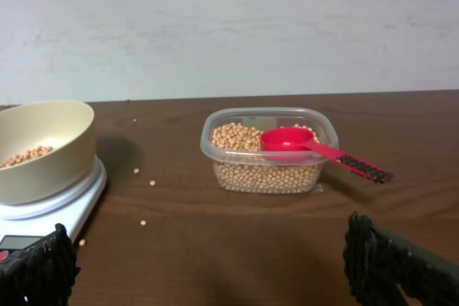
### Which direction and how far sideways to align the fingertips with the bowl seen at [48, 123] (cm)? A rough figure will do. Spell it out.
left twenty-two centimetres

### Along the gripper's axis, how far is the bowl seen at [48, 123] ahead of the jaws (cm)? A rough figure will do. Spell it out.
thirty centimetres

